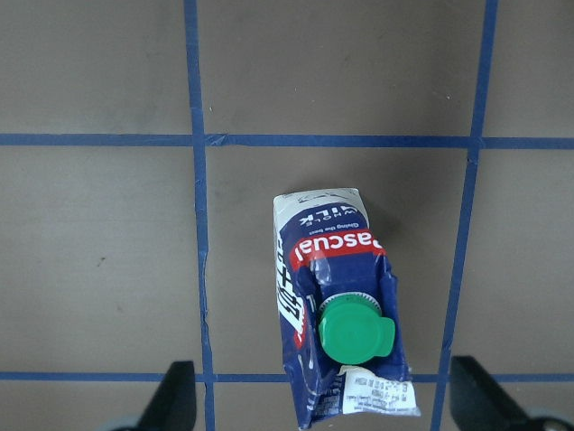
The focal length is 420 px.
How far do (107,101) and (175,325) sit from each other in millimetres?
215

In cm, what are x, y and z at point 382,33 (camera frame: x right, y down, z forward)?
(7.6, -14.5, 33.6)

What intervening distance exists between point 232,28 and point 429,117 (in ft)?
0.58

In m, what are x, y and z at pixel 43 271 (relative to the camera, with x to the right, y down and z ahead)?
(-0.228, 0.053, 0.394)

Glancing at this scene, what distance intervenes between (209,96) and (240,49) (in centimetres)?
4.5

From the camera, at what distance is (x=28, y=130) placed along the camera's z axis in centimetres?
35.7

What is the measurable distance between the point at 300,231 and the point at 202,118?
0.564 feet

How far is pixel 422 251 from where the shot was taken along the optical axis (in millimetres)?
389

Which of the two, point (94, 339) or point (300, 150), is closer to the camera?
point (300, 150)

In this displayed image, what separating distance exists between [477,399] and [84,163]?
35.0 cm

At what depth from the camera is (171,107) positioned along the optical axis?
352 mm

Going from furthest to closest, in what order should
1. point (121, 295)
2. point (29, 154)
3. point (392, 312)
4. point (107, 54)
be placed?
1. point (121, 295)
2. point (29, 154)
3. point (107, 54)
4. point (392, 312)

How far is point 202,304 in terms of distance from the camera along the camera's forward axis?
40.5cm

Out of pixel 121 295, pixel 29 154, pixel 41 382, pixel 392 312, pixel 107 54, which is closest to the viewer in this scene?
pixel 392 312

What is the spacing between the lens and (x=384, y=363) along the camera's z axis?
0.20m

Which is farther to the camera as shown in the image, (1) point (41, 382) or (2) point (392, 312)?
(1) point (41, 382)

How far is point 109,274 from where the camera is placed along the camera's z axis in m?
0.40

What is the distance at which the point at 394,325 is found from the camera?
0.20 meters

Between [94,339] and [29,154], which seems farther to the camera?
[94,339]

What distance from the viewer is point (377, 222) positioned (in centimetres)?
38.1

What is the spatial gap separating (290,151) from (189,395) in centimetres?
25.3

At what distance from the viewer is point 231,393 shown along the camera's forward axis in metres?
0.43

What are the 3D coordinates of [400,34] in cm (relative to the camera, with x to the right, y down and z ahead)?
(9.1, -14.5, 33.6)
